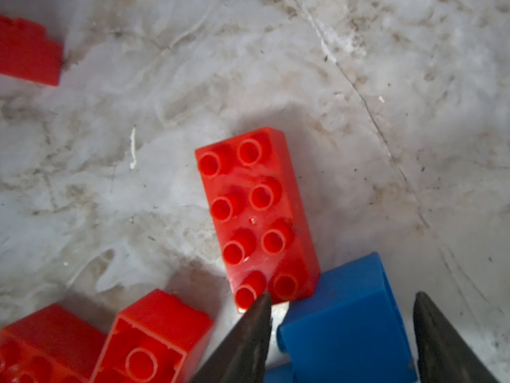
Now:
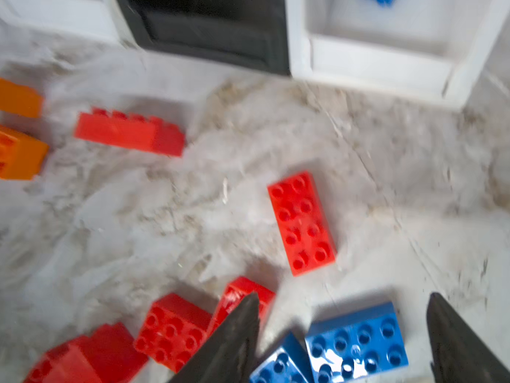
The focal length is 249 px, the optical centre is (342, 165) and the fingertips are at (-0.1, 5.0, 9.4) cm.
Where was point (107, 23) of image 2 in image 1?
out of view
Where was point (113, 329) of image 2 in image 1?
out of view
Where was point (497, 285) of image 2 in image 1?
out of view
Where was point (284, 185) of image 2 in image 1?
[226, 152]
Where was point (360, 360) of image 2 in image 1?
out of view
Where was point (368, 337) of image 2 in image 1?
out of view
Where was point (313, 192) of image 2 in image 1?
[277, 167]
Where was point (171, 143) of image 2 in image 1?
[39, 61]
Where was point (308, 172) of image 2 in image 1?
[272, 129]
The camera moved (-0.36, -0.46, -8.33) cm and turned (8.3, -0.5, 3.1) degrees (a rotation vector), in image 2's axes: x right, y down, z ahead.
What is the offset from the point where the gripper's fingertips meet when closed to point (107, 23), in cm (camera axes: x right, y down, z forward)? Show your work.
Same point in image 1: out of view, so can't triangulate
Estimated depth ~ 18.4 cm
Right of the camera ~ -17.4 cm
Down from the camera ~ -9.9 cm
From the fingertips = (right, down, depth) - fingertips = (-17.4, -9.9, 18.4) - (-0.1, 5.0, 9.4) = (-17.3, -14.9, 9.0) cm
Would the fingertips close on that exact spot? no
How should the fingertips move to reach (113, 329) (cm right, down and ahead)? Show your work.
Same point in image 1: out of view, so can't triangulate
Estimated depth ~ 18.9 cm
Right of the camera ~ -17.5 cm
Down from the camera ~ 11.7 cm
From the fingertips = (right, down, depth) - fingertips = (-17.5, 11.7, 18.9) - (-0.1, 5.0, 9.4) = (-17.4, 6.7, 9.5) cm
Would the fingertips close on that exact spot? no
